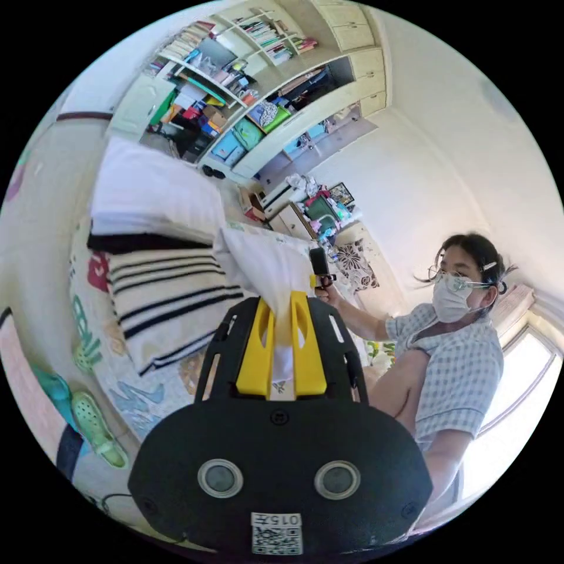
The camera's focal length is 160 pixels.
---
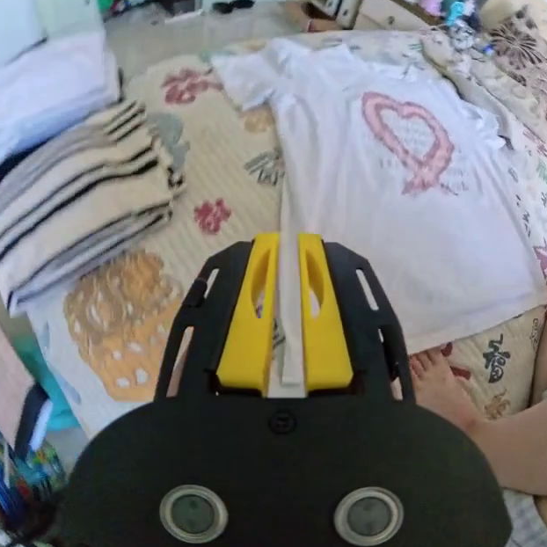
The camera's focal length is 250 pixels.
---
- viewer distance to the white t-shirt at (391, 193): 1.2 ft
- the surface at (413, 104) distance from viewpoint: 1.5 ft
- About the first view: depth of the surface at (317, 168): 7.0 ft
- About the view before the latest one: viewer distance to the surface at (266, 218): 6.7 ft
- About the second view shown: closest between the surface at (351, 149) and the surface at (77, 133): the surface at (77, 133)
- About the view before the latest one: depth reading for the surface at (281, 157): 7.2 ft
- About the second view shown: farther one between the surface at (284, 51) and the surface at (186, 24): the surface at (186, 24)
